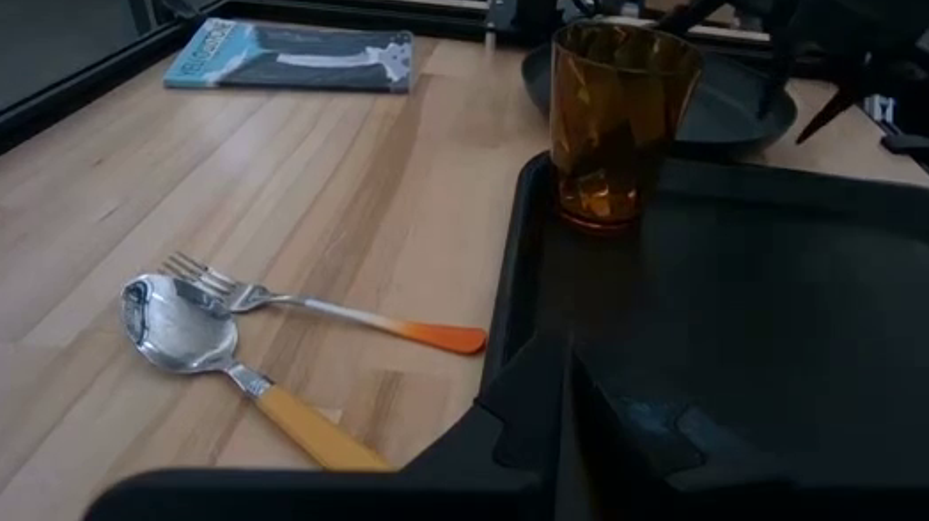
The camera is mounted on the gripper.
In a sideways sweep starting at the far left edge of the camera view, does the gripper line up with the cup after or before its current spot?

after

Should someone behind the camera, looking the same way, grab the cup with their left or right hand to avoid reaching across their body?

right

